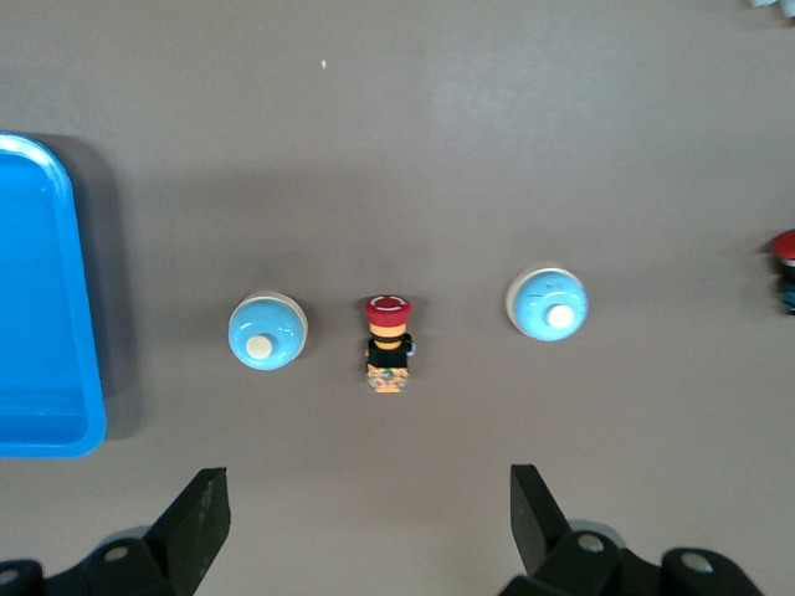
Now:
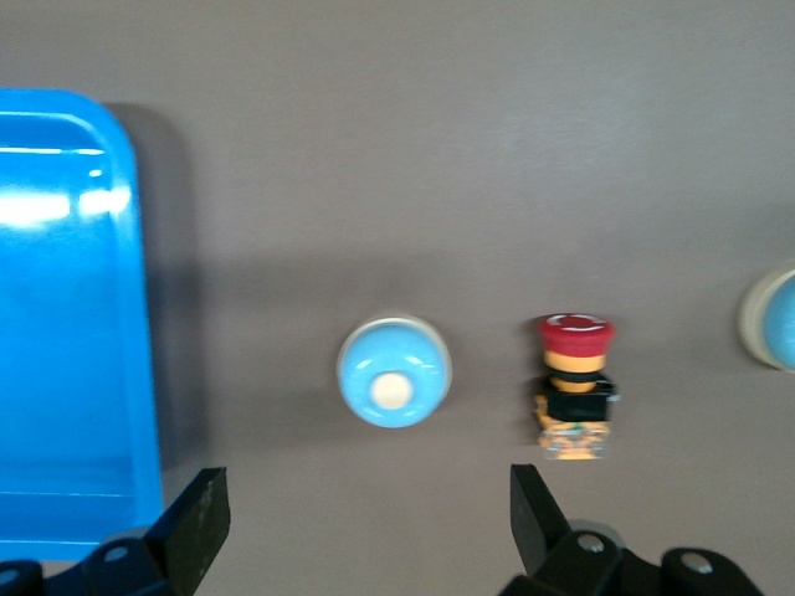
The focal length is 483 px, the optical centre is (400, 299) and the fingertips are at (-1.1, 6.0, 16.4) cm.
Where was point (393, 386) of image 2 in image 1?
[262, 343]
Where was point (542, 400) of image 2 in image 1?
[368, 353]
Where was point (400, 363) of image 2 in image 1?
[269, 328]
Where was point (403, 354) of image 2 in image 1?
[271, 322]
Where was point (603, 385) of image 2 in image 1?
[406, 344]
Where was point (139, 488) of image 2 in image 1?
[88, 411]
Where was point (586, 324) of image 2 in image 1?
[394, 305]
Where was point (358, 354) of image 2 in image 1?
[242, 319]
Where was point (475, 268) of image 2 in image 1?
[323, 263]
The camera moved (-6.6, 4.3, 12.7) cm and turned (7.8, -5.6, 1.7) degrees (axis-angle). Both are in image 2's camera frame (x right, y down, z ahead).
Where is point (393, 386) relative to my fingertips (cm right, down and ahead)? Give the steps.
Same point in image 1: (262, 343)
Lens distortion: small
Without the rotation = (262, 343) rotated by (-7.8, 5.6, -1.7) degrees = (312, 412)
Shift in x = 312 − 393 = -81 px
Pixels from centre = 312 − 400 = -88 px
Depth = (focal length × move right − pixels from centre × move ahead) ÷ shift = (483 × (-6.6) − (-88) × 12.7) ÷ (-81) = (-3187.8 − (-1117.6)) ÷ (-81) = -2070.2 ÷ (-81) = 25.6 cm
Right of the camera = (x − centre x) × depth ÷ focal length = (393 − 400) × 25.6 ÷ 483 = -0.4 cm
Down from the camera = (y − centre y) × depth ÷ focal length = (386 − 299) × 25.6 ÷ 483 = 4.6 cm
Offset = (right, down, depth) − fingertips = (-0.4, 4.6, 25.6) − (-1.1, 6.0, 16.4) = (0.7, -1.4, 9.2) cm
Between the fingers? no
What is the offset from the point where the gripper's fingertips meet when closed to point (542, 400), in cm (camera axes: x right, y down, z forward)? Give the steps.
Same point in image 1: (368, 353)
Lens distortion: small
Without the rotation = (368, 353) rotated by (-7.8, 5.6, -1.7) degrees = (418, 421)
Shift in x = 418 − 542 = -124 px
Pixels from centre = 418 − 400 = 18 px
Depth = (focal length × move right − pixels from centre × move ahead) ÷ shift = (483 × (-6.6) − 18 × 12.7) ÷ (-124) = (-3187.8 − 228.6) ÷ (-124) = -3416.4 ÷ (-124) = 27.6 cm
Right of the camera = (x − centre x) × depth ÷ focal length = (542 − 400) × 27.6 ÷ 483 = 8.1 cm
Down from the camera = (y − centre y) × depth ÷ focal length = (400 − 299) × 27.6 ÷ 483 = 5.8 cm
Offset = (right, down, depth) − fingertips = (8.1, 5.8, 27.6) − (-1.1, 6.0, 16.4) = (9.2, -0.2, 11.2) cm
Between the fingers? no
